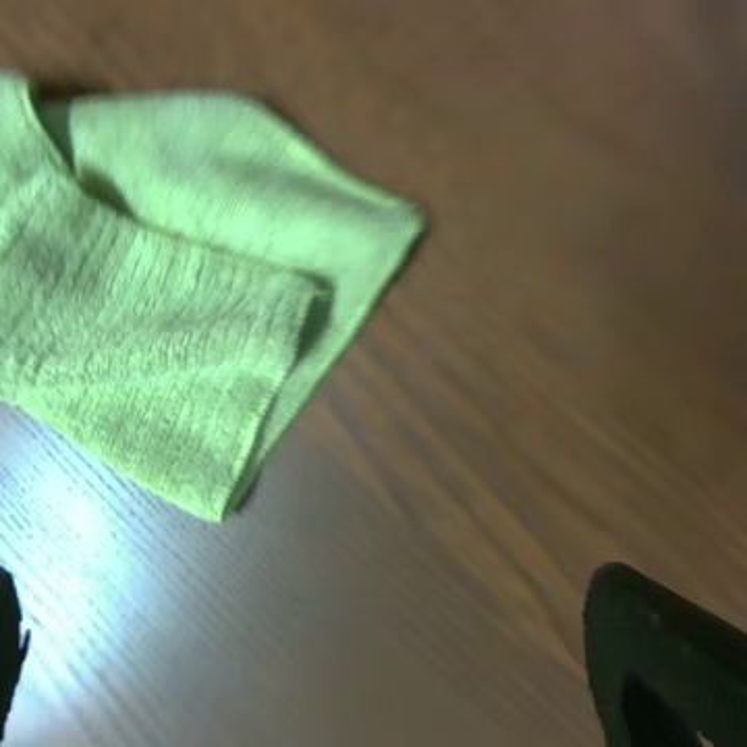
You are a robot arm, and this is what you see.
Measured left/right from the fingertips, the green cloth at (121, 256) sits 7.8 cm to the left.
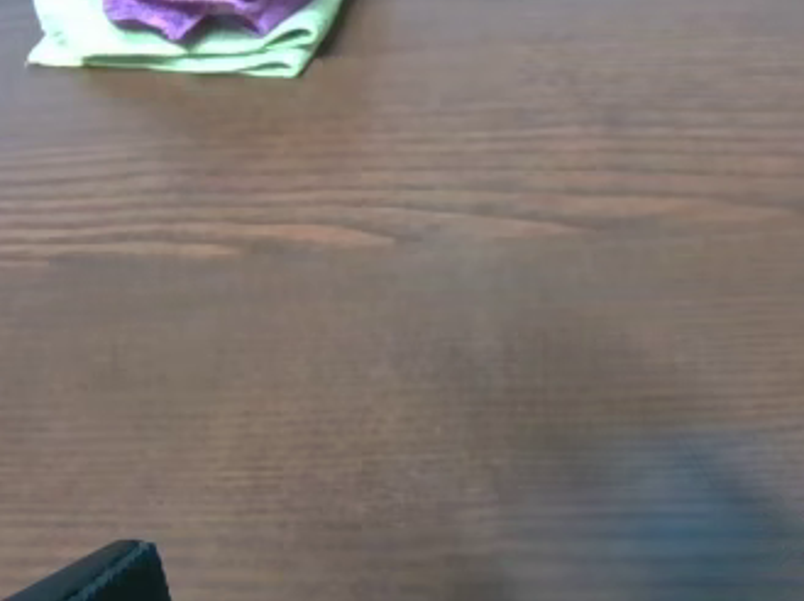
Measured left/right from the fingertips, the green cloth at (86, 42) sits 22.1 cm to the left.
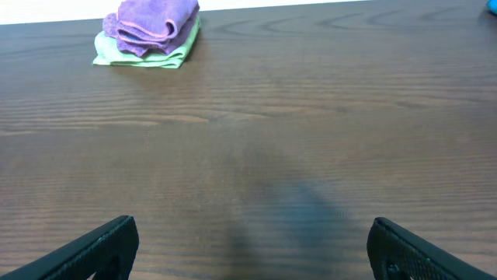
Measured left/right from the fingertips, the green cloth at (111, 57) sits 22.1 cm to the left.
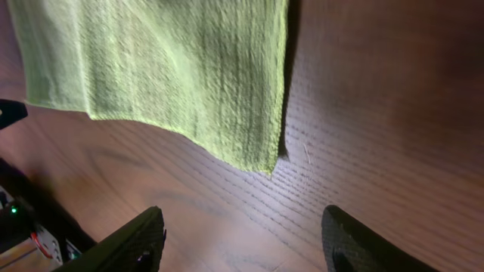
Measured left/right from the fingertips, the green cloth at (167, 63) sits 5.1 cm to the left.
